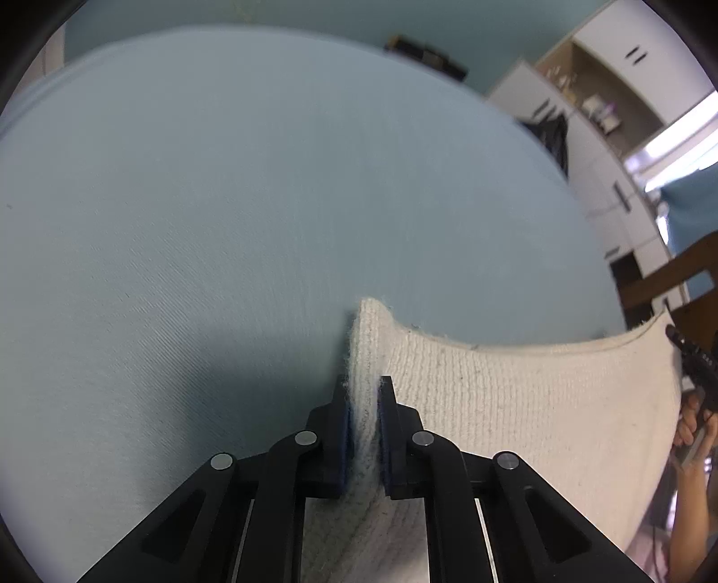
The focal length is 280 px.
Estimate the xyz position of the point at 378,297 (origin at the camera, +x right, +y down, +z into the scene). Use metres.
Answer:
(0.009, -0.007, 0.157)

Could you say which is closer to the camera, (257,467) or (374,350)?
(257,467)

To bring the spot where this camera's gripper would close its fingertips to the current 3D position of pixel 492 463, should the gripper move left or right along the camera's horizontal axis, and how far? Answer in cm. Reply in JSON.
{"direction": "right", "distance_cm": 3.9}

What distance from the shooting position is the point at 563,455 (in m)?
0.159

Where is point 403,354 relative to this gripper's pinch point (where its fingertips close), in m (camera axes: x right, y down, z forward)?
(0.022, -0.010, 0.017)

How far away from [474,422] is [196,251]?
0.583 feet

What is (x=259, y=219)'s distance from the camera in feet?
0.457

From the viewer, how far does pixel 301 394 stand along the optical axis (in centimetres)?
11.9

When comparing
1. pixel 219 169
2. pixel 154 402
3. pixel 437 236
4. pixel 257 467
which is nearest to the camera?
pixel 257 467

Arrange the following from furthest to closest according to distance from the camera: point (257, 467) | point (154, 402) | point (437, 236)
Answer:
point (437, 236)
point (154, 402)
point (257, 467)

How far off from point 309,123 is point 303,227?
0.114m

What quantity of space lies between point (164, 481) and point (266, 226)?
0.146 metres

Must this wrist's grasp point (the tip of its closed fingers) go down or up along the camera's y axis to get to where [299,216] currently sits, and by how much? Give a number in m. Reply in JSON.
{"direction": "up", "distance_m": 0.089}

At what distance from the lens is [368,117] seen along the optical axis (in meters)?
0.224

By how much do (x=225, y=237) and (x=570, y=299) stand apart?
0.382 metres

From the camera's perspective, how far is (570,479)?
15.3 centimetres

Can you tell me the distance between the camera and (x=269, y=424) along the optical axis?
4.32 inches

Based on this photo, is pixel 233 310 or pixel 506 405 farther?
pixel 506 405

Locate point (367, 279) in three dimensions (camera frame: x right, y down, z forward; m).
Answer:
(0.003, -0.017, 0.158)

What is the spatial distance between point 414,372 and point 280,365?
0.071 metres

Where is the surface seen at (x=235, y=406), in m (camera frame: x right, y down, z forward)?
(-0.056, 0.042, 0.107)

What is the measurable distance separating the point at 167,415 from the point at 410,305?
14.7 centimetres

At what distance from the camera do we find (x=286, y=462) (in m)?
0.066

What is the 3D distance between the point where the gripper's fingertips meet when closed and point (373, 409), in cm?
2.6

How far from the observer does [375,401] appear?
0.354 ft

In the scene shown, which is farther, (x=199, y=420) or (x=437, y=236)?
(x=437, y=236)

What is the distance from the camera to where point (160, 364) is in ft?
0.322
